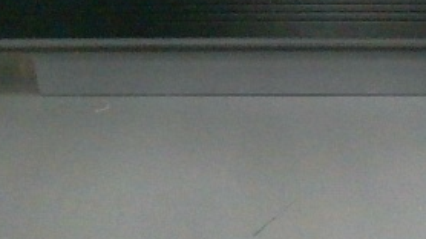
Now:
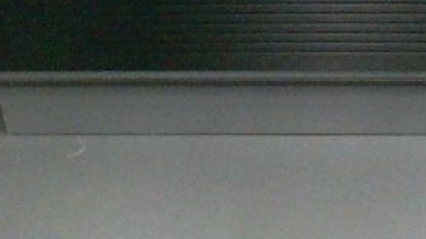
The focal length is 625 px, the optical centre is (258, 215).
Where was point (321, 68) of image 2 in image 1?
[313, 35]
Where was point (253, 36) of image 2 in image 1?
[256, 7]
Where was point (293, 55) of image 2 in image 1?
[290, 24]
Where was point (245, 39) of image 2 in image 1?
[249, 9]
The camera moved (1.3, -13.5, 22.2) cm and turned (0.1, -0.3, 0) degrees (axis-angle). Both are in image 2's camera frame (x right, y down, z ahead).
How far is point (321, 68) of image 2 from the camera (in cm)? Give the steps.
In image 1: (313, 35)
Lens distortion: small
Without the rotation = (313, 35) rotated by (-0.1, 0.3, 0) degrees = (316, 36)
Shift in y = 36 - 68 = -32 px
Pixels from centre = 36 - 215 = -179 px
Depth = (focal length * move down - pixels from centre * move ahead) / shift = (625 * (-13.5) - (-179) * 22.2) / (-32) = (-8437.5 - (-3973.8)) / (-32) = -4463.7 / (-32) = 139.5 cm
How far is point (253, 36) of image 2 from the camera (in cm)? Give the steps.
In image 1: (256, 7)
Lens distortion: small
Without the rotation = (256, 7) rotated by (-0.1, 0.3, 0) degrees = (259, 8)
Shift in y = 8 - 36 = -28 px
Pixels from centre = 8 - 215 = -207 px
Depth = (focal length * move down - pixels from centre * move ahead) / shift = (625 * (-13.5) - (-207) * 22.2) / (-28) = (-8437.5 - (-4595.4)) / (-28) = -3842.1 / (-28) = 137.2 cm
